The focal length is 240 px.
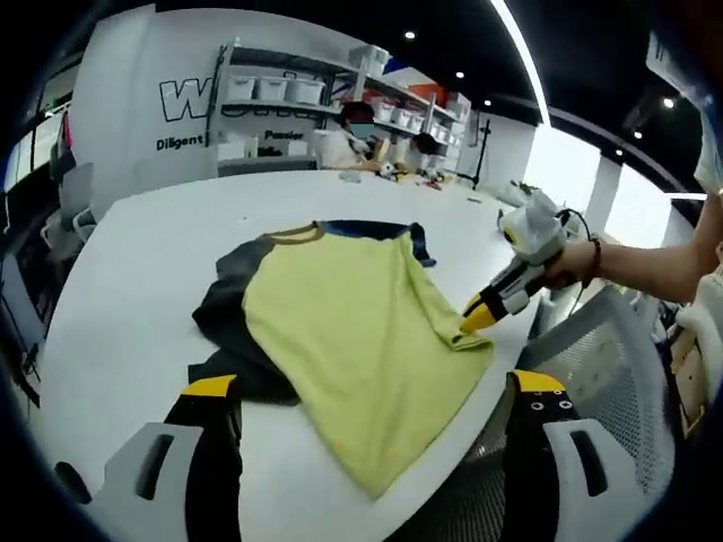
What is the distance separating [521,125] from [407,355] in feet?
20.417

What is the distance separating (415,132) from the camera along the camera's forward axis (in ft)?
10.344

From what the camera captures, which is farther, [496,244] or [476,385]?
[496,244]

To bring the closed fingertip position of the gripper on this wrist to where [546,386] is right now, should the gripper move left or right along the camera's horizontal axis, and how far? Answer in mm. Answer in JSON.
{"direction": "right", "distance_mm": 84}

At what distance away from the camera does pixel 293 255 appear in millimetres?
392

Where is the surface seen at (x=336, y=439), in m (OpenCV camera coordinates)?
(-0.025, 0.139, 0.159)

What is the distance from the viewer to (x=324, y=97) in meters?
2.488

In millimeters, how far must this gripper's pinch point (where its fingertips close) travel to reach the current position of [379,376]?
116

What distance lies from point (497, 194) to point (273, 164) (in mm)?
2941

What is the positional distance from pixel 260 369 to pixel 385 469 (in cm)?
14.2

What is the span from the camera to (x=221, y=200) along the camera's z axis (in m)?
0.610

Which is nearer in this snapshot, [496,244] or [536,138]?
[496,244]

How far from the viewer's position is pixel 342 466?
14.1 cm

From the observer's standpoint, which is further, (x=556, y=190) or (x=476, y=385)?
(x=556, y=190)

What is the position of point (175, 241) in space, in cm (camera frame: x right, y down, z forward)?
(-39.2, -6.0, 37.3)

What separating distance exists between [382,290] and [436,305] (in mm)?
83

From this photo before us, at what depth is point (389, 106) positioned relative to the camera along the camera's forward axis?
8.858 ft

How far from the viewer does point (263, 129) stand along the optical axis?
2243mm

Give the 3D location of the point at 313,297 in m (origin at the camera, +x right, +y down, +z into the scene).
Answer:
(-0.071, 0.036, 0.310)

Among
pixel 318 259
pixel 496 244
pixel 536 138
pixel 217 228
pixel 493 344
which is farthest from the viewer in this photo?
pixel 536 138

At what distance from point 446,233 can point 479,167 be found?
1.880 metres

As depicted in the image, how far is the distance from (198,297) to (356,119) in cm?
165.1

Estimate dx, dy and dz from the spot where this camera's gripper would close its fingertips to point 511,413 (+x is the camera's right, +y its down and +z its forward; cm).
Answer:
(6.4, 1.1, -5.0)

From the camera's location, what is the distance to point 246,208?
0.569 m

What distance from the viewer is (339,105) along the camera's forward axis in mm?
2335

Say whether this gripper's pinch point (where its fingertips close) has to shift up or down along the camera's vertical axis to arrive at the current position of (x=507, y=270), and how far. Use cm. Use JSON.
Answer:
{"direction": "up", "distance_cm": 5.1}

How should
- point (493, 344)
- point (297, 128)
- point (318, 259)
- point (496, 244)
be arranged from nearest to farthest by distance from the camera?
point (493, 344), point (318, 259), point (496, 244), point (297, 128)
